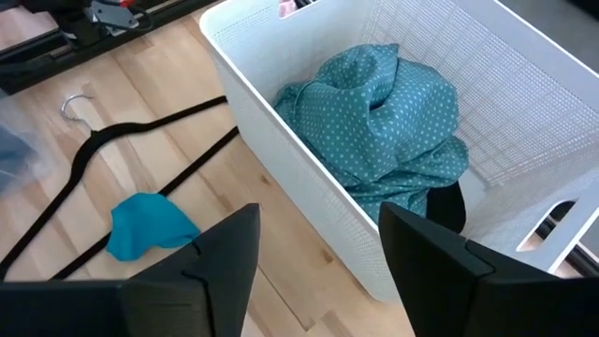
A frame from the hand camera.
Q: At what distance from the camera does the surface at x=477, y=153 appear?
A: About 18.1 inches.
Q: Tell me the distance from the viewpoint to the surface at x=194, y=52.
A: It's 21.7 inches away.
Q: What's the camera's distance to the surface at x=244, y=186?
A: Approximately 17.9 inches.
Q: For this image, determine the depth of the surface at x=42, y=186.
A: Roughly 16.9 inches.
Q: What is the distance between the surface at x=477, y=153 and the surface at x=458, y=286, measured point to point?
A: About 18.3 inches, straight-line.
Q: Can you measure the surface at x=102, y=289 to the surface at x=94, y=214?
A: The distance is about 18.6 inches.
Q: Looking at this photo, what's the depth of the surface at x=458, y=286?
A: I'd say 2.6 inches.
